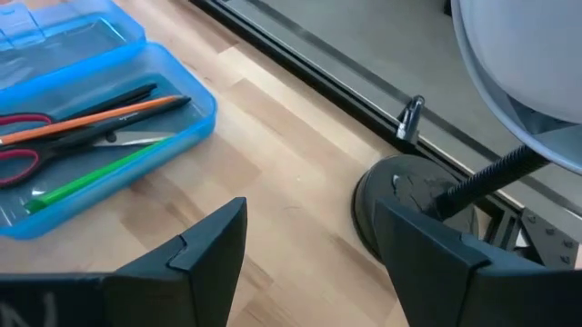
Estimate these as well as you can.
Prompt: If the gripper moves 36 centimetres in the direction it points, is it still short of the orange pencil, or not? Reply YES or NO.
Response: NO.

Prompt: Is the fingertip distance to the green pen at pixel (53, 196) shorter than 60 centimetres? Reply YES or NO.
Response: YES.

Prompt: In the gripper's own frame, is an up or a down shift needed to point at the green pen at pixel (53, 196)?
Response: down

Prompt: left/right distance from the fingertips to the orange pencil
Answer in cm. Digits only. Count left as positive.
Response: +25.3

